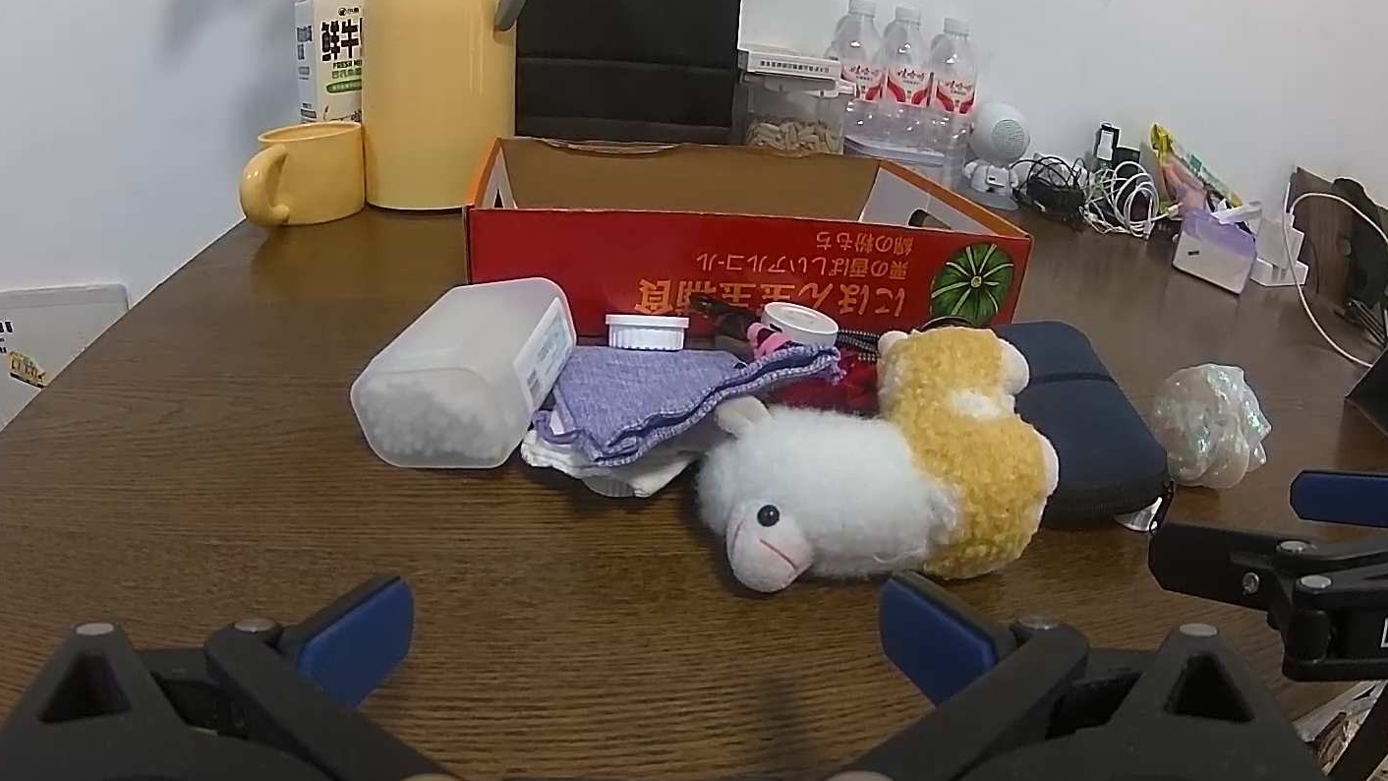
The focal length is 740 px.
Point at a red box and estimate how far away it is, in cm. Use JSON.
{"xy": [632, 227], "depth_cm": 35.8}
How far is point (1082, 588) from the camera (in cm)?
23.3
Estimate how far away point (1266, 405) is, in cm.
38.5
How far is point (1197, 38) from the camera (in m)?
0.775
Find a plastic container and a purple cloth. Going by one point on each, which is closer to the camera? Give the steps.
Plastic container: pixel (452, 391), depth: about 25.3 cm
Purple cloth: pixel (632, 391), depth: about 29.6 cm
Compare the depths: 25.3 < 29.6
Answer: plastic container
